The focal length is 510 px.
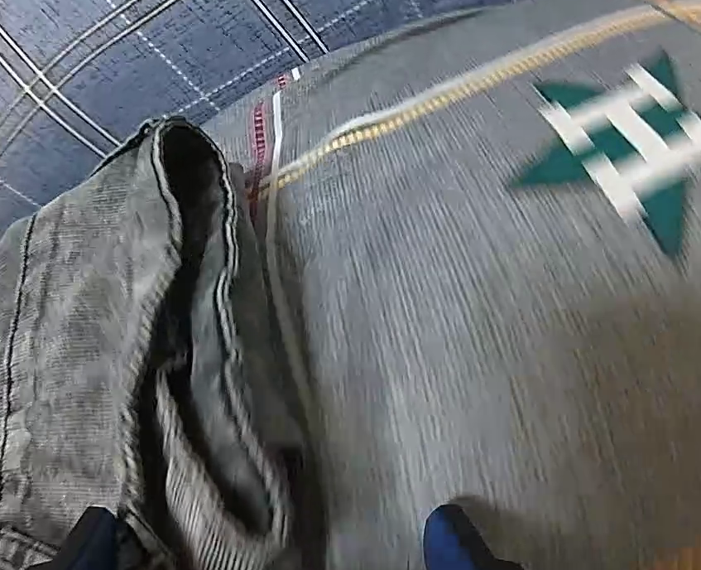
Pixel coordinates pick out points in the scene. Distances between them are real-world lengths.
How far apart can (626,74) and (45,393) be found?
0.253m

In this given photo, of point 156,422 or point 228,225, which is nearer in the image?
point 156,422

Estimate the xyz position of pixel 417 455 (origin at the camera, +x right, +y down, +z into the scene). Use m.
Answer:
(0.019, 0.045, 0.132)

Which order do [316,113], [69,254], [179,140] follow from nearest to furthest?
[69,254] → [179,140] → [316,113]

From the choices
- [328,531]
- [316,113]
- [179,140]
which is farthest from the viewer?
[316,113]

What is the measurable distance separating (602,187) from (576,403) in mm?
77

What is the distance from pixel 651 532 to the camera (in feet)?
0.315

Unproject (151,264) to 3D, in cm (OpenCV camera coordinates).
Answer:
(-6.0, -0.7, 14.6)

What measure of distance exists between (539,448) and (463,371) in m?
0.032

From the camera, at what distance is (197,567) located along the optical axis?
95 mm

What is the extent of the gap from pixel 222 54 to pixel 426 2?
0.143 m

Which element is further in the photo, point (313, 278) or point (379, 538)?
point (313, 278)

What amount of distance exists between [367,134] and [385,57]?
0.289 ft

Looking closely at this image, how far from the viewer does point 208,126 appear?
33.7 centimetres

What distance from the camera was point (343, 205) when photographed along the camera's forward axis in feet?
0.680

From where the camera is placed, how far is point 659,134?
0.524ft

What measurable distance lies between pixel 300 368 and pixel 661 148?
153mm

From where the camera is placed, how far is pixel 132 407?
118mm

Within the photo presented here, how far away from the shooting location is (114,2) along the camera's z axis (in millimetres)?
277

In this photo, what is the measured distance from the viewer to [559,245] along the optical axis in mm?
152

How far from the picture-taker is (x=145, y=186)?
0.169 meters

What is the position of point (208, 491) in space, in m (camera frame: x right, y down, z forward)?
(-0.030, 0.045, 0.102)

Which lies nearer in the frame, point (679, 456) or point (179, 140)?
point (679, 456)
